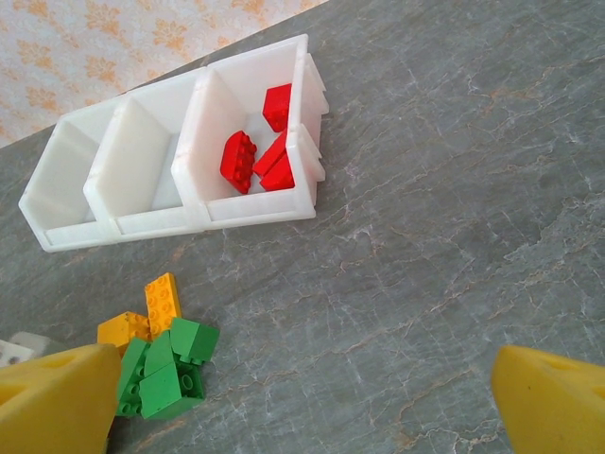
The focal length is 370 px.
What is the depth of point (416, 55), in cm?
40.3
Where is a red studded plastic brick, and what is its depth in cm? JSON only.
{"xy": [238, 155], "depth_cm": 38.9}
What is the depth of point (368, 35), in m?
0.449
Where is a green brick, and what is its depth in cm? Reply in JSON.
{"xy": [194, 340], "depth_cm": 31.4}
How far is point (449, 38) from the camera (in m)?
0.396
